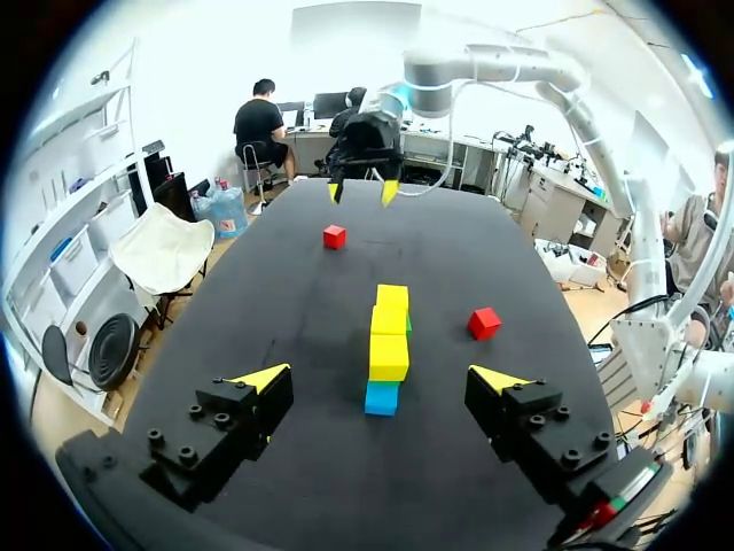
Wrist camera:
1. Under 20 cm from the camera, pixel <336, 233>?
No
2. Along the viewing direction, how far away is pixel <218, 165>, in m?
1.950 m
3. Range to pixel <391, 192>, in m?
0.373 m
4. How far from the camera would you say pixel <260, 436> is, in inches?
2.6 in
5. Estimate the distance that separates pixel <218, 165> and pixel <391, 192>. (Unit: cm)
257.7 cm
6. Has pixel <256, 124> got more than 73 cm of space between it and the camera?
Yes
